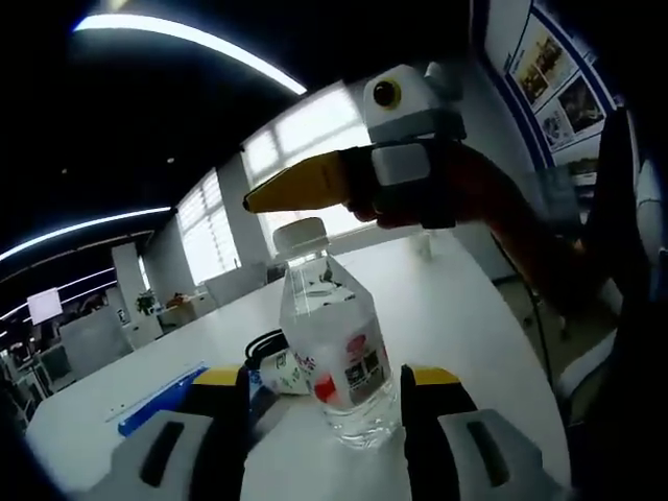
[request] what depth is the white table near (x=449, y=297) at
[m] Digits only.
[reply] 0.36
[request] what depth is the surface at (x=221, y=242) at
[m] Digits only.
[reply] 3.49
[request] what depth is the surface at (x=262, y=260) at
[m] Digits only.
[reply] 3.12
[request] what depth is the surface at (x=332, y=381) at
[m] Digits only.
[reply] 0.12
